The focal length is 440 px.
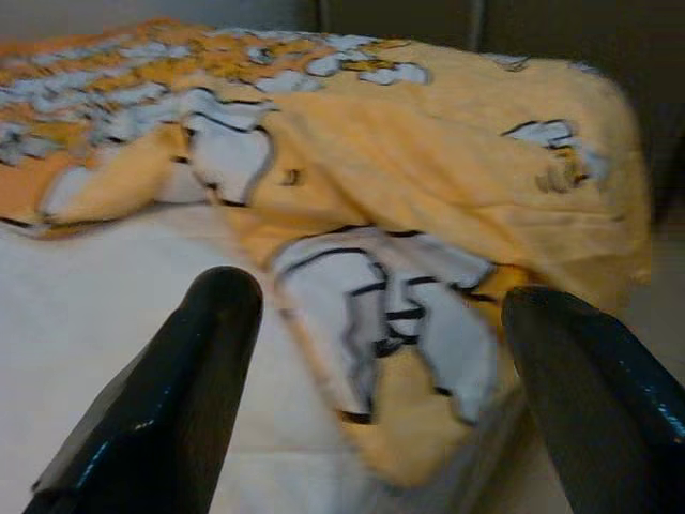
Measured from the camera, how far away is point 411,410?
28.3 centimetres

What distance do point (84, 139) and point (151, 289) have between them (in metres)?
0.321

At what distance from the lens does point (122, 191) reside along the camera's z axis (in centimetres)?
40.7

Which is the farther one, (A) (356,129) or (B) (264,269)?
(A) (356,129)

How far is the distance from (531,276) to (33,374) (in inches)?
15.07

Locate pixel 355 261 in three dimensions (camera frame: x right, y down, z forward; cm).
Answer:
(0.7, 0.2, 32.9)

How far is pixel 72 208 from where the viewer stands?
40.0 centimetres

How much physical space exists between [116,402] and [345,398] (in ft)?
0.722

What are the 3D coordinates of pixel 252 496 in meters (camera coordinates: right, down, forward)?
(-0.052, 0.129, 0.237)

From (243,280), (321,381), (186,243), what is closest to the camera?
(243,280)

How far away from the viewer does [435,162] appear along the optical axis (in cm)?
39.9

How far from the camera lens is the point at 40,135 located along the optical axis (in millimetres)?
563

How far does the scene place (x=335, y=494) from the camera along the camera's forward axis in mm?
255

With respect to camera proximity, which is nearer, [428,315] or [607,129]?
[428,315]

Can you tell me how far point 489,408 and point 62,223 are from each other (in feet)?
1.319

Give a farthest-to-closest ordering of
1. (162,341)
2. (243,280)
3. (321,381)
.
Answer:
1. (321,381)
2. (243,280)
3. (162,341)

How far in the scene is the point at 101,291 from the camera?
34.2cm

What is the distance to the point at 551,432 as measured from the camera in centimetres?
8.2

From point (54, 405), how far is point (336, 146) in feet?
0.987

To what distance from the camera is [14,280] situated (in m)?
0.358

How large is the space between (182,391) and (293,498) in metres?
0.216

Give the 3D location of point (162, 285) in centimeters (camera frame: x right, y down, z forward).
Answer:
(-14.6, 2.0, 34.4)

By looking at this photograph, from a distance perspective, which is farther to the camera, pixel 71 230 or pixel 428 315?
pixel 71 230
